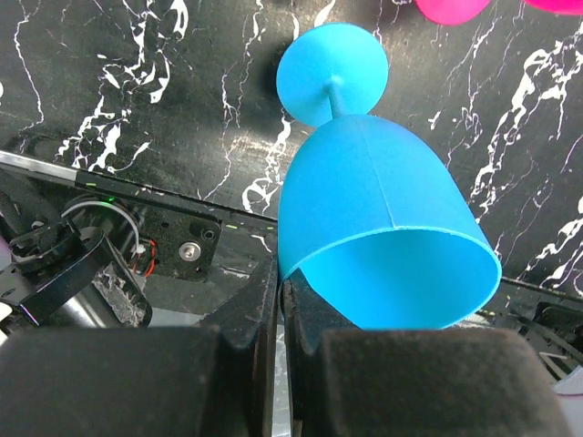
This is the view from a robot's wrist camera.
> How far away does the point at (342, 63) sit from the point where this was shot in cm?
22.6
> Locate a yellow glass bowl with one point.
not visible
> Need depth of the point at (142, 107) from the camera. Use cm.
27.8
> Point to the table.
(437, 86)
